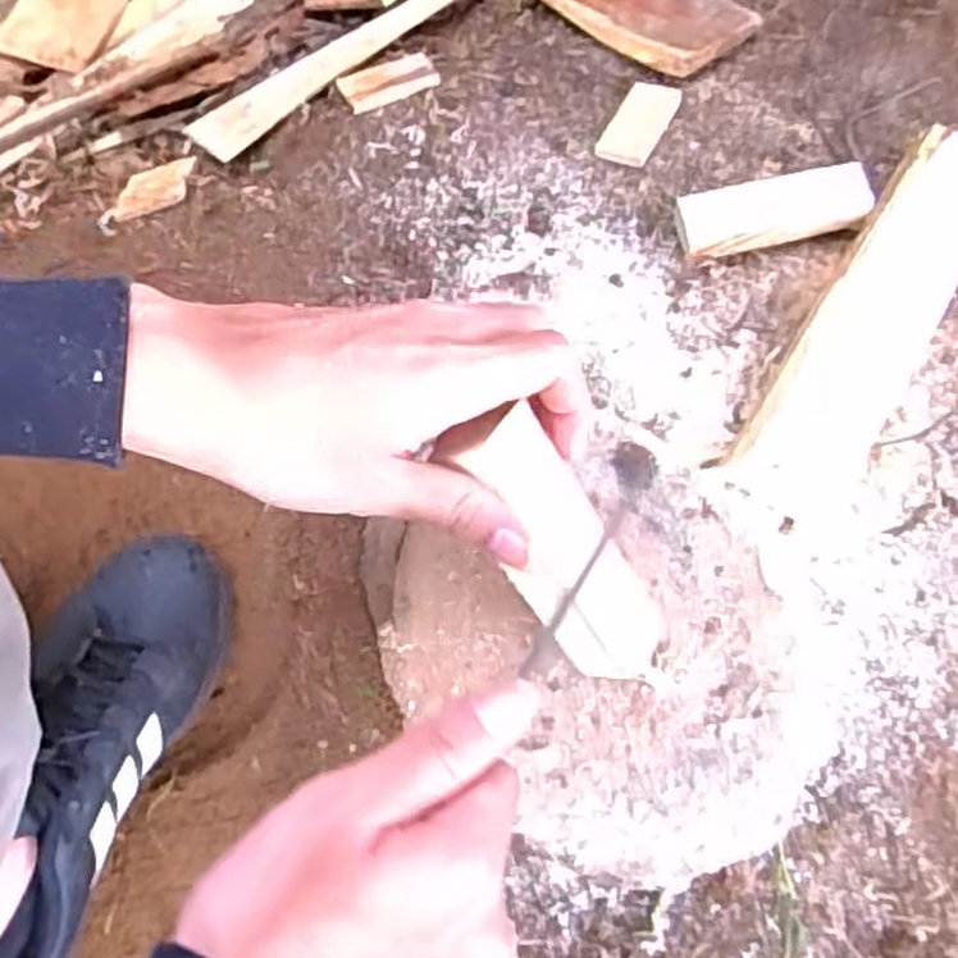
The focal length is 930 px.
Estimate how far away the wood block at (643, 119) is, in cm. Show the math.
Edges: (662, 85), (613, 163)
True span ≈ 6.5 cm
Apparent span = √((662 − 613)² + (163 − 85)²) = 92 px
Distance from the camera = focal length × true span / apparent span = 930 × 6.5 / 92 = 65.7 cm
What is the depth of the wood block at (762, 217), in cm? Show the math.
Edges: (678, 232), (872, 190)
True span ≈ 12.9 cm
Apparent span = √((872 − 678)² + (232 − 190)²) = 198 px
Distance from the camera = focal length × true span / apparent span = 930 × 12.9 / 198 = 60.6 cm
